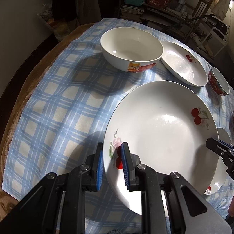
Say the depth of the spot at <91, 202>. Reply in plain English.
Looking through the camera, the spot at <91, 202> is about 0.149 meters away.

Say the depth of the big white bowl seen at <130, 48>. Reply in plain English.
Looking through the camera, the big white bowl seen at <130, 48> is about 0.243 meters away.

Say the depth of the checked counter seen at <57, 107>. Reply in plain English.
Looking through the camera, the checked counter seen at <57, 107> is about 0.198 meters away.

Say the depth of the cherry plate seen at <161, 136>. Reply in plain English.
Looking through the camera, the cherry plate seen at <161, 136> is about 0.149 meters away.

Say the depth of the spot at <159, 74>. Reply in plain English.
Looking through the camera, the spot at <159, 74> is about 0.239 meters away.

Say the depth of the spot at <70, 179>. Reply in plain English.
Looking through the camera, the spot at <70, 179> is about 0.063 meters away.

